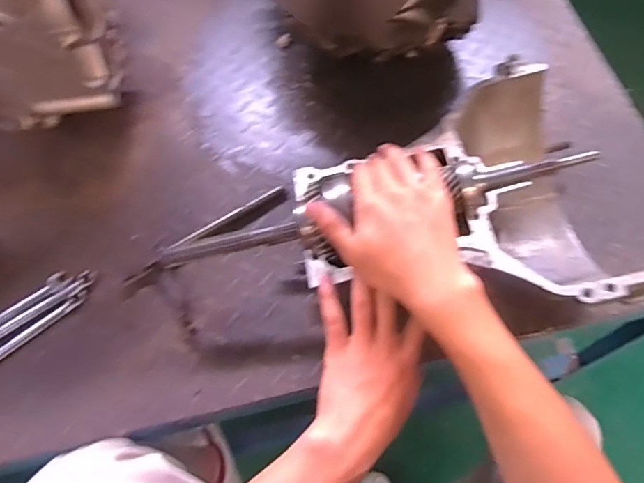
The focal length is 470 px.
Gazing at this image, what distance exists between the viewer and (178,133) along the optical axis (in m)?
0.671

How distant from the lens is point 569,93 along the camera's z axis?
640mm

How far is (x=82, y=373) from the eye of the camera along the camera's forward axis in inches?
21.03

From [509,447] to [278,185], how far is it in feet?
1.327

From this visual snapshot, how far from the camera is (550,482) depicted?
337 mm

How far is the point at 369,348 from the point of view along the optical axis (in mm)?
412

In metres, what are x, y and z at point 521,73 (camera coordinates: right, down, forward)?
(0.224, -0.188, 0.501)

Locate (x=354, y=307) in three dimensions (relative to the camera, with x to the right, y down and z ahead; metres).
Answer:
(0.031, 0.058, 0.418)

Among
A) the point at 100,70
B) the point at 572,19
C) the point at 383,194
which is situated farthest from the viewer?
the point at 572,19

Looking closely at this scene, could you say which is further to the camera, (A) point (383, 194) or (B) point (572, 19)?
(B) point (572, 19)

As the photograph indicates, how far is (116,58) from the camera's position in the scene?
668 millimetres

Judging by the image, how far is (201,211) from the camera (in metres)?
0.611

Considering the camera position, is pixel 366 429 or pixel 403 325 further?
pixel 403 325

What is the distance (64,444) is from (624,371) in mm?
1150

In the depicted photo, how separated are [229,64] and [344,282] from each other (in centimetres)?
44.2

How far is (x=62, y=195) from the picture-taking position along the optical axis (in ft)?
2.091

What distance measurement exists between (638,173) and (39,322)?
2.357ft

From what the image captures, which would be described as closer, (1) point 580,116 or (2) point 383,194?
(2) point 383,194

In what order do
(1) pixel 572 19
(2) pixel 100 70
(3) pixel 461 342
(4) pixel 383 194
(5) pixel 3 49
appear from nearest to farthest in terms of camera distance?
(3) pixel 461 342 < (4) pixel 383 194 < (5) pixel 3 49 < (2) pixel 100 70 < (1) pixel 572 19

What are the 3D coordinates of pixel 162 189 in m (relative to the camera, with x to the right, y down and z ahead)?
(-0.193, -0.064, 0.630)

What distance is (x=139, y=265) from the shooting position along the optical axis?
0.583m

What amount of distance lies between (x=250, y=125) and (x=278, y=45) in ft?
0.503

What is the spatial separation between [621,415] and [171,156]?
44.79 inches
